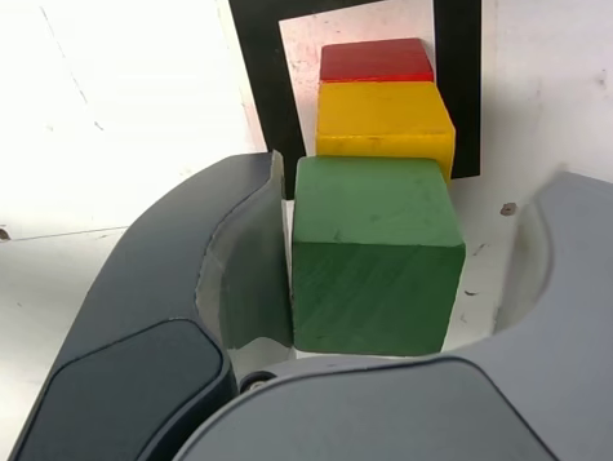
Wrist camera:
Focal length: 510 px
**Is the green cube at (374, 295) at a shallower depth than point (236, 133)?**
yes

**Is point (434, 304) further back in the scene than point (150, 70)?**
no

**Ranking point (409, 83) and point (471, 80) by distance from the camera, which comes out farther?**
point (471, 80)

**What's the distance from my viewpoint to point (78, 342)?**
7.3 cm

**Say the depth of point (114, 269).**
8.6 cm

